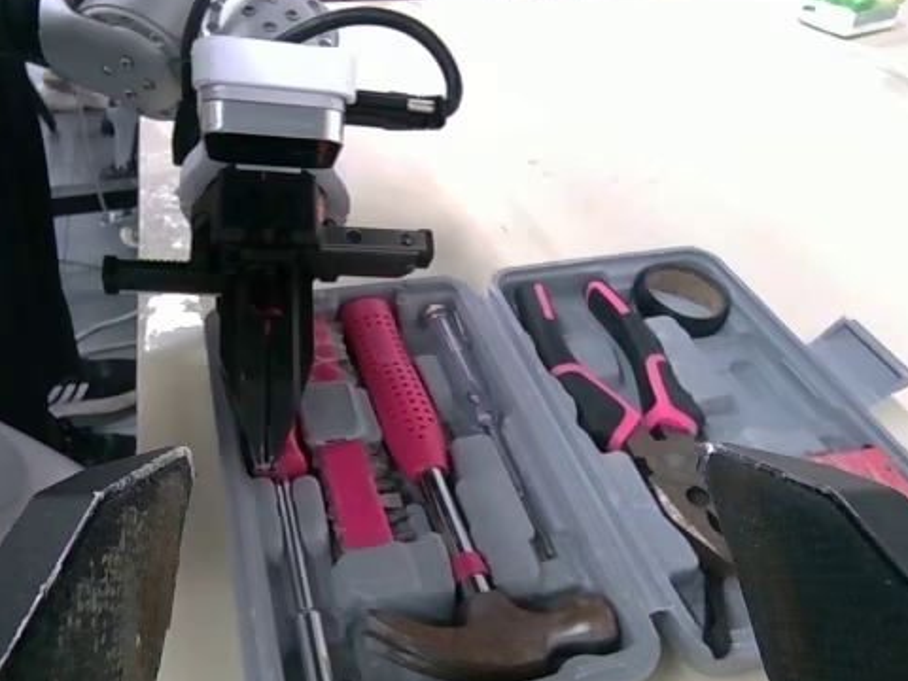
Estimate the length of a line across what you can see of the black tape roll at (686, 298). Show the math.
True span ≈ 4.3 cm
Endpoints: (638, 278), (727, 315)
Span in the image = √((727 - 638)² + (315 - 278)²) = 96 px
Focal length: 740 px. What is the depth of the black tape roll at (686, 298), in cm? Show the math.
Distance = focal length · true span / span in the image = 740 · 4.3 / 96 = 33.1 cm
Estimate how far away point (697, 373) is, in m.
0.306
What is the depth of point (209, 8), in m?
0.298
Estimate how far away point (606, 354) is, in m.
0.316
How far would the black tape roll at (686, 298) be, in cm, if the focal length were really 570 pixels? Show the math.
Distance = focal length · true span / span in the image = 570 · 4.3 / 96 = 25.5 cm
